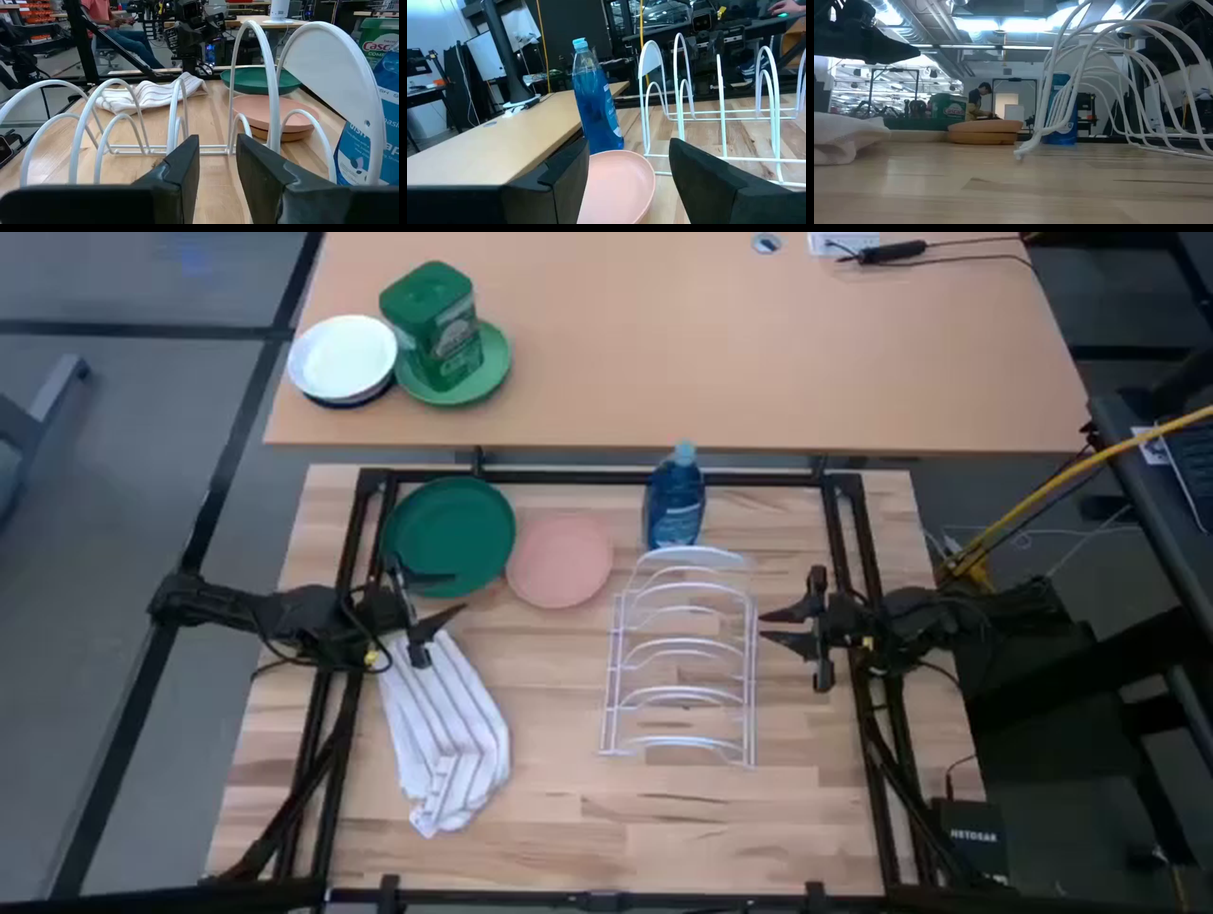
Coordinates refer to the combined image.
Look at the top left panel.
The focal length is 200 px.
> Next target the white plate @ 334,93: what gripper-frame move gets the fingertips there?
Looks like 96 mm to the right, 13 mm up and 58 mm forward.
